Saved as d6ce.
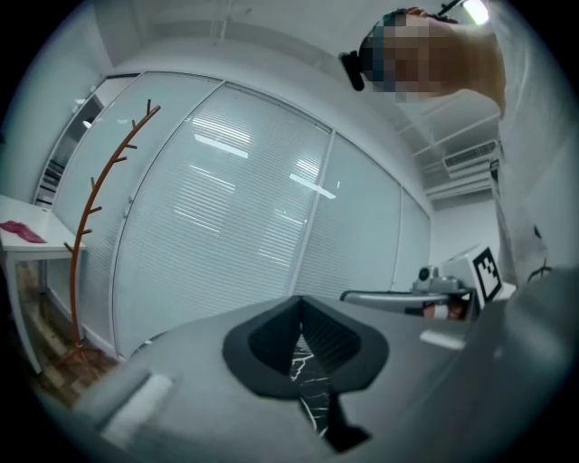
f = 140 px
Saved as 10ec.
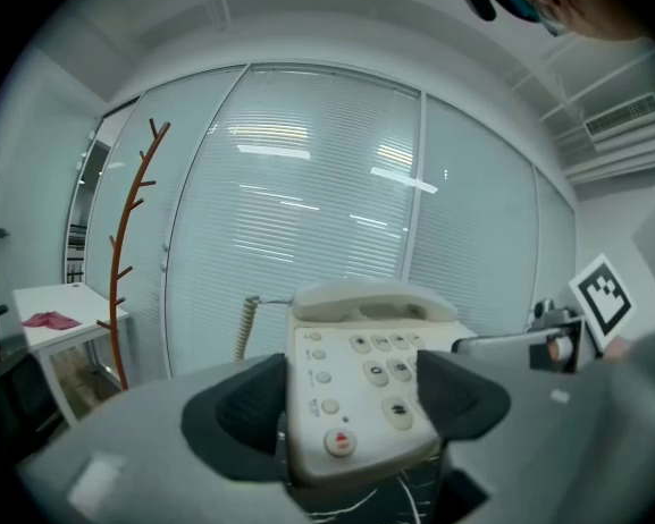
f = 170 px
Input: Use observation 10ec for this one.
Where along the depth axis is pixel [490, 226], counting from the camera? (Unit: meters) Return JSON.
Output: {"value_m": 0.699}
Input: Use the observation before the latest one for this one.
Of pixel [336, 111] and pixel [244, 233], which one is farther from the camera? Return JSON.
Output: {"value": "pixel [336, 111]"}
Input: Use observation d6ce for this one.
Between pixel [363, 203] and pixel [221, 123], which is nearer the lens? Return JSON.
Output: {"value": "pixel [221, 123]"}
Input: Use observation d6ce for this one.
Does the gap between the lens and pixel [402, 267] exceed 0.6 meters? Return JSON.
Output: {"value": true}
